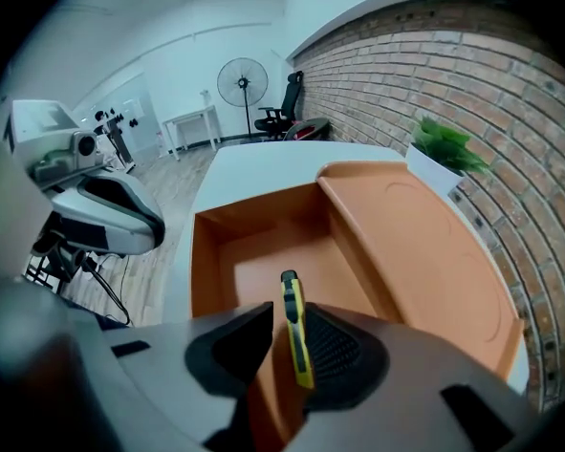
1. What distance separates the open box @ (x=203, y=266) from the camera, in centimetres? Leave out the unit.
11.5
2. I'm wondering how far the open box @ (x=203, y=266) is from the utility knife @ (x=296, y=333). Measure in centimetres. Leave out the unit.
10.2
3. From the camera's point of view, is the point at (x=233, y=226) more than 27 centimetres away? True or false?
False.
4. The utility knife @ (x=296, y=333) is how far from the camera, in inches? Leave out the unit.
4.3
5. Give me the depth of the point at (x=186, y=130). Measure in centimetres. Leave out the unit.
225.2
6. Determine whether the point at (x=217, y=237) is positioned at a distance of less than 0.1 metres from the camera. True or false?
False.
